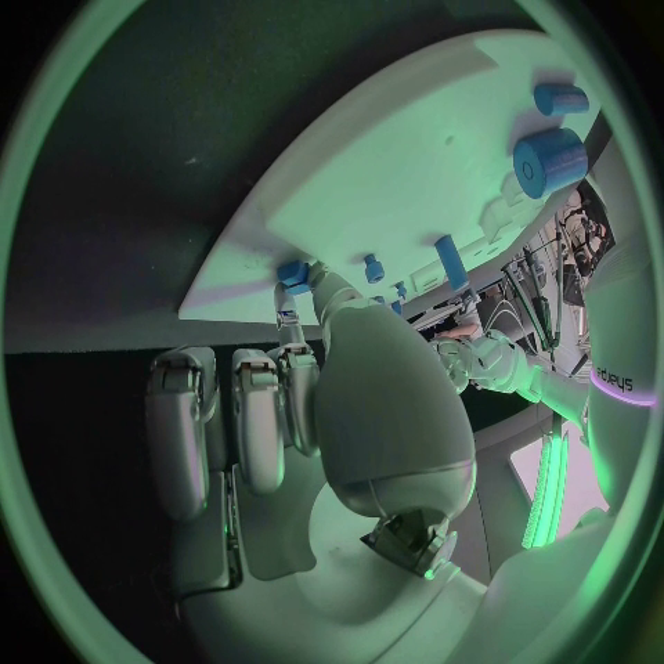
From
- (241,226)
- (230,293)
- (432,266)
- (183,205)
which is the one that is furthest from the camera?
(432,266)

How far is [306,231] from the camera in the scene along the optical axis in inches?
3.36

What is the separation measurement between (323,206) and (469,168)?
0.087m

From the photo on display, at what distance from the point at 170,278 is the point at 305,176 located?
4.09 inches

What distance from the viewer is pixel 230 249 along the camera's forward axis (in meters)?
0.096

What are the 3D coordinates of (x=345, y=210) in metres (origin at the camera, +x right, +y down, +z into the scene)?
(0.008, -0.046, 0.082)

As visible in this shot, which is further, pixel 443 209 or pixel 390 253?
pixel 390 253

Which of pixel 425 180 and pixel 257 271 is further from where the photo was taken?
pixel 257 271

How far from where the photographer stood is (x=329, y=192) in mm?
70

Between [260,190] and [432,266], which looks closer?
[260,190]

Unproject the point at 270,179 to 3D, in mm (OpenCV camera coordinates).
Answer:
(-25, -53, 69)

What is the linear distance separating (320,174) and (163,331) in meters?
0.184

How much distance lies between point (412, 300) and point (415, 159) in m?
0.386

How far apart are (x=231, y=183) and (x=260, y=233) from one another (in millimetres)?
29

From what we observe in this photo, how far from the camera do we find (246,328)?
0.712ft

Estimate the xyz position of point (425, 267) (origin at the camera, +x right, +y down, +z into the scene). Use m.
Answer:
(0.130, -0.067, 0.223)

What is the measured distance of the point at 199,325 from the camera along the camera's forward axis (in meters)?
0.164

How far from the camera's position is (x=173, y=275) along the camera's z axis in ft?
0.314

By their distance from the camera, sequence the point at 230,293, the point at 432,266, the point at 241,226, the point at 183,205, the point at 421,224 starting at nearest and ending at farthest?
the point at 183,205 → the point at 241,226 → the point at 421,224 → the point at 230,293 → the point at 432,266

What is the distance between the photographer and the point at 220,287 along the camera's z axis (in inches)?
4.85

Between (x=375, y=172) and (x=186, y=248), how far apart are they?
104 millimetres

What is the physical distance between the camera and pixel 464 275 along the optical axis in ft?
0.427

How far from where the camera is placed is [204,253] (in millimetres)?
95
